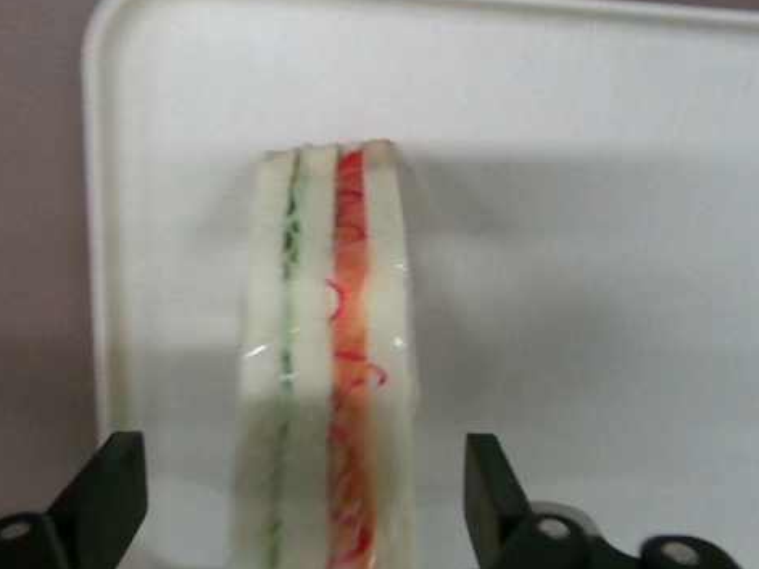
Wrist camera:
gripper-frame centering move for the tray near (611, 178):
0.109 m to the right, 0.066 m up
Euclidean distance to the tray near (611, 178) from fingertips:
0.152 m
